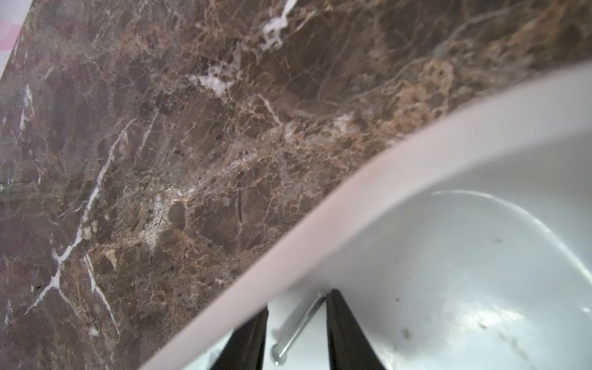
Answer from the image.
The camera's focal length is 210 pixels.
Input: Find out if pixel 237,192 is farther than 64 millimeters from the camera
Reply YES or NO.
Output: YES.
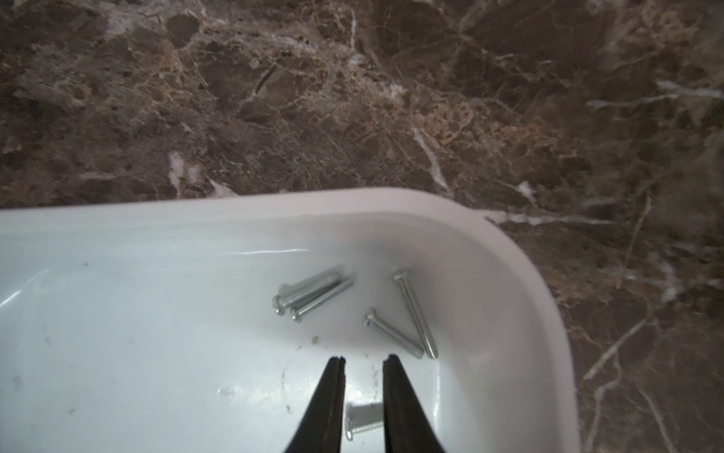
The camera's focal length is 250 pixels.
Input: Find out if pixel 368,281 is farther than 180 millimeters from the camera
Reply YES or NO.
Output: NO.
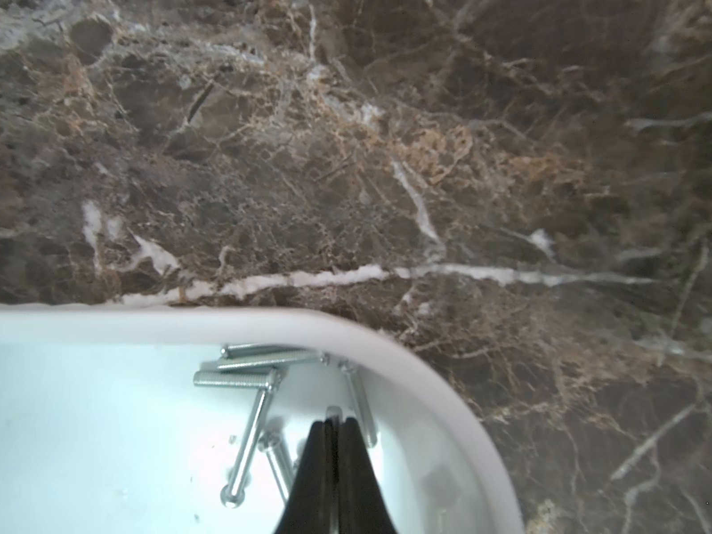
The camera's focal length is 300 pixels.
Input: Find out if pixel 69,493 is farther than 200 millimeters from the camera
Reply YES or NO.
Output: NO.
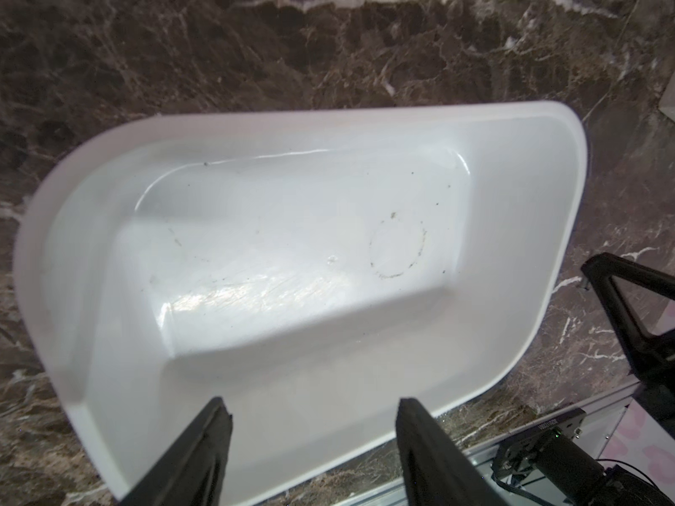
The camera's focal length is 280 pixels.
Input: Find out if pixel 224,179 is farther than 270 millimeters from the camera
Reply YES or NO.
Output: NO.
